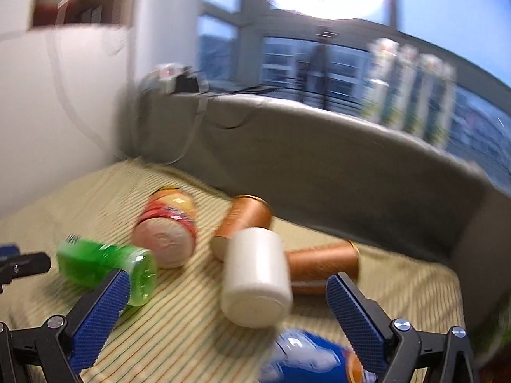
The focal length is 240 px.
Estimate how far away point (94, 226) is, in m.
0.360
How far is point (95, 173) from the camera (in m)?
0.530
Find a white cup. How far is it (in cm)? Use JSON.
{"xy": [256, 296], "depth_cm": 20.2}
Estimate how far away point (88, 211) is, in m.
0.391
